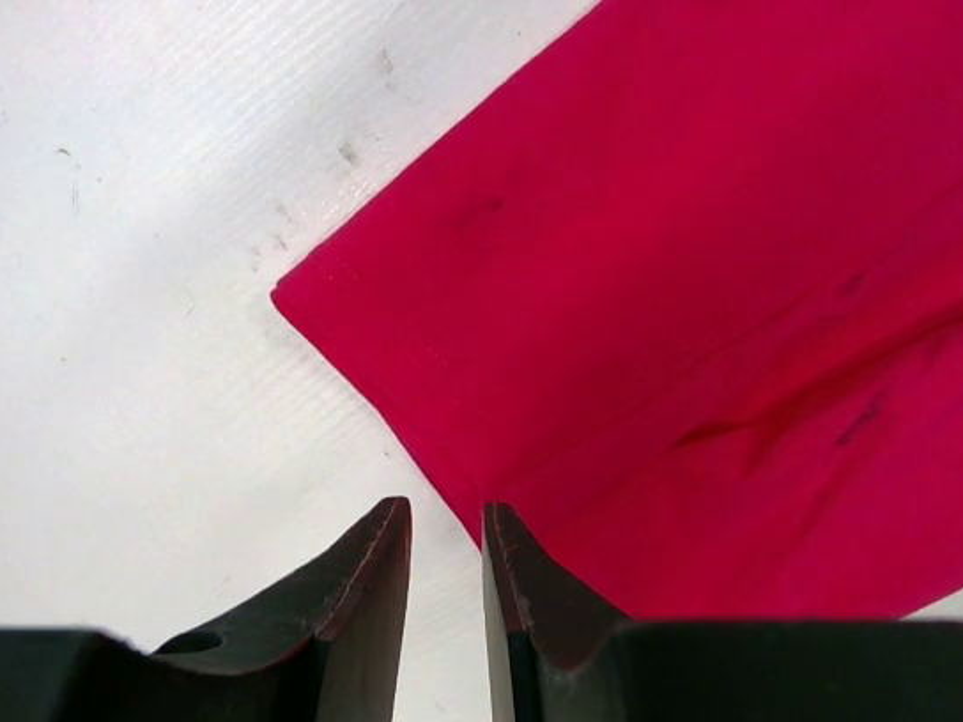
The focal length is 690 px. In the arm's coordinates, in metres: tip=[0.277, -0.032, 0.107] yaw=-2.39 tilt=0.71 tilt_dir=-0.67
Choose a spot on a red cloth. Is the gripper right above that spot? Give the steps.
Red cloth: at (700, 305)
Going straight down, the gripper lands at: (490, 437)
Offset right in the picture ≈ 0.066 m
Offset up in the picture ≈ 0.045 m
Picture right, in the arm's axes = (cos(yaw), sin(yaw)) = (cos(-2.39), sin(-2.39)) = (-0.731, -0.683)
Picture up, in the arm's axes = (-sin(yaw), cos(yaw)) = (0.683, -0.731)
Move = offset right · picture right + offset up · picture up = 0.066 · (-0.731, -0.683) + 0.045 · (0.683, -0.731) = (-0.018, -0.078) m
New position = tip + move = (0.277, -0.032) + (-0.018, -0.078) = (0.259, -0.110) m
Length of the move = √((-0.018)² + (-0.078)²) = 0.080 m
Lined up (within 0.02 m)? 0.080 ≥ 0.02, so no
